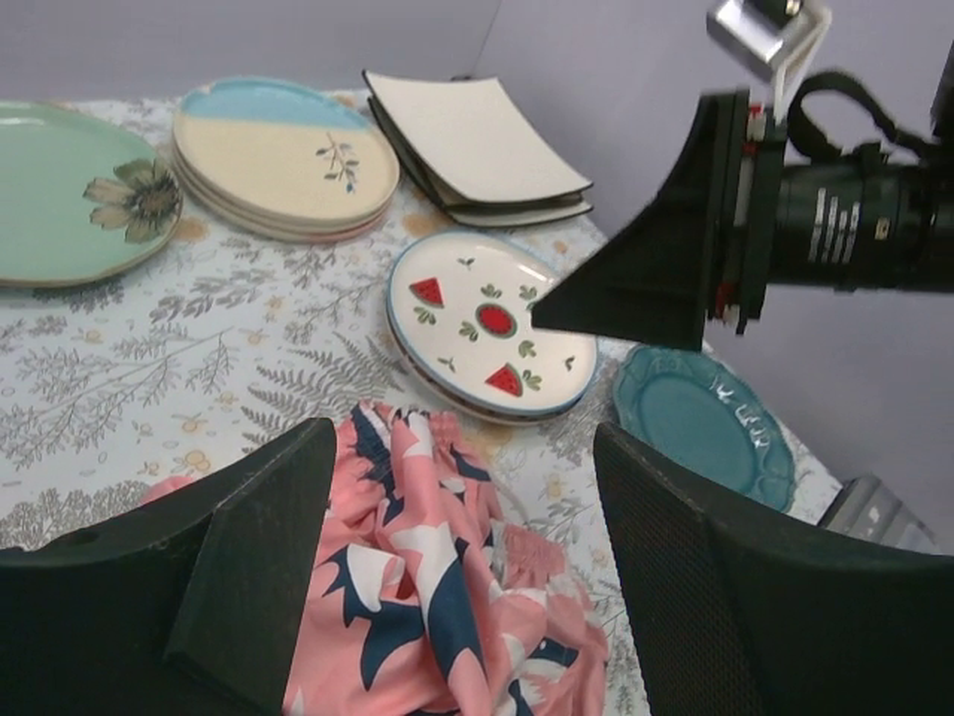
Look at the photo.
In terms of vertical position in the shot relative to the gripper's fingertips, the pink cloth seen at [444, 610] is further down.
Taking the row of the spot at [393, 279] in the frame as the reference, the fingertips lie below it.
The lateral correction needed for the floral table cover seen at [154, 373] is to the left.
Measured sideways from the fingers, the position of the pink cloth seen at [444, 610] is 0.8cm left.
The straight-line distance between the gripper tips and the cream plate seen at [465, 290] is 41.0cm.
